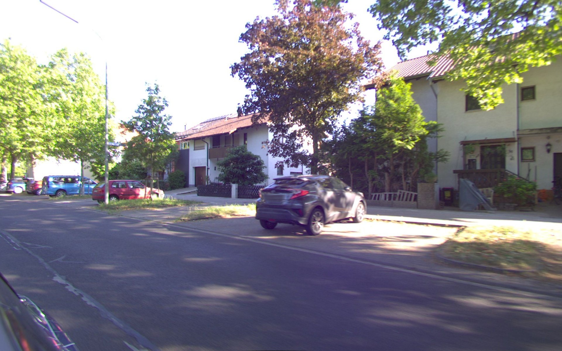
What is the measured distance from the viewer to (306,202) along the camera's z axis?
23.4 ft

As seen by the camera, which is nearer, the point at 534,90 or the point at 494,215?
the point at 494,215

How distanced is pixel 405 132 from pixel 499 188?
444 centimetres

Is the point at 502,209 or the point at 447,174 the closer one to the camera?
the point at 502,209

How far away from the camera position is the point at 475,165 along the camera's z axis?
14295mm

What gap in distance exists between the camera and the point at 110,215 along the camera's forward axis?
12.6 meters

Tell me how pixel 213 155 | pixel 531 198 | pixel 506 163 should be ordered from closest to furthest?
pixel 531 198 < pixel 506 163 < pixel 213 155

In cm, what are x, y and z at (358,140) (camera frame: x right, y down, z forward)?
(393, -158, 1404)

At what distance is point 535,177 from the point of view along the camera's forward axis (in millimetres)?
13999

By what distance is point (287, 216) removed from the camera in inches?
278

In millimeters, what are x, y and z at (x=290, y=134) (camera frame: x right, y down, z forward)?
(920, -2604, 19415)

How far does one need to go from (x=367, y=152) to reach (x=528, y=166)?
752 cm

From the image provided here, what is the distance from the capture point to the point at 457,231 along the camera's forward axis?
24.7ft

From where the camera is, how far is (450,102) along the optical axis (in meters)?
15.1

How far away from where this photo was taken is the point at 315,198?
730 cm

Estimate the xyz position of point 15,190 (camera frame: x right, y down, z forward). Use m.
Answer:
(-28.77, 1.74, 32.22)

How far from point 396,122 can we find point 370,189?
137 inches

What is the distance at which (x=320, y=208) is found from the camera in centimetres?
765

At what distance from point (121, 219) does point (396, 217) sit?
395 inches

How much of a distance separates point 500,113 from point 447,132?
7.37 feet

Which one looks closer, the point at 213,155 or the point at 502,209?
the point at 502,209

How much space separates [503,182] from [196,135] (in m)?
26.5

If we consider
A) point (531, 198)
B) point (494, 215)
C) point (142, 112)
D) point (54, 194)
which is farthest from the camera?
point (54, 194)
